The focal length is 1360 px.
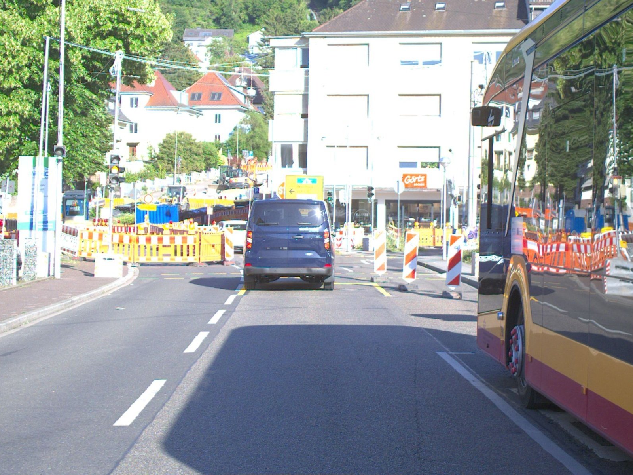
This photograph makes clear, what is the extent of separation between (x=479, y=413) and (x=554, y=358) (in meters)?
1.22

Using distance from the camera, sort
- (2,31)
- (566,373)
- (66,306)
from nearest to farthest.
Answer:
(566,373) < (66,306) < (2,31)

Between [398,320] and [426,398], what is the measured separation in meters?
8.95

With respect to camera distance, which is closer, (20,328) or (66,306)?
(20,328)

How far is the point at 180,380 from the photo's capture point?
1294 centimetres

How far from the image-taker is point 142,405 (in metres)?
11.2

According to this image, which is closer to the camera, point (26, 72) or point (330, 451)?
point (330, 451)

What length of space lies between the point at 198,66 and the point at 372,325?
54.0ft

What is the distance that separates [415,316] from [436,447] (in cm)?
1227

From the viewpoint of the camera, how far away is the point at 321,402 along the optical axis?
11.5 meters

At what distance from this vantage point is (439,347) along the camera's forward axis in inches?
656

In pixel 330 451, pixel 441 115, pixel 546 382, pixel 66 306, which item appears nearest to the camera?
pixel 330 451

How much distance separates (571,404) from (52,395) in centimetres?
488

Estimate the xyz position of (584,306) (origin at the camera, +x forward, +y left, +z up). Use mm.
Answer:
(8806, -1733, -442)

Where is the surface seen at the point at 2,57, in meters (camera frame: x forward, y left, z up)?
(42.47, 9.88, 5.62)

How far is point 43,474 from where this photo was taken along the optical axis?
8159 mm

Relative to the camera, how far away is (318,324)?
2016 cm

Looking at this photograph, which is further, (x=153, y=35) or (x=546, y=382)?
(x=153, y=35)

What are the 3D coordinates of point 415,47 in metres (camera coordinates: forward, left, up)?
(78.76, -5.75, 10.96)

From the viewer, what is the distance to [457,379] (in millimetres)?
13253

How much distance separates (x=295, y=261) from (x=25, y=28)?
18.2m

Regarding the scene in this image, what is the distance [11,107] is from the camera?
4333cm

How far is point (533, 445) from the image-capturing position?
9.28 metres
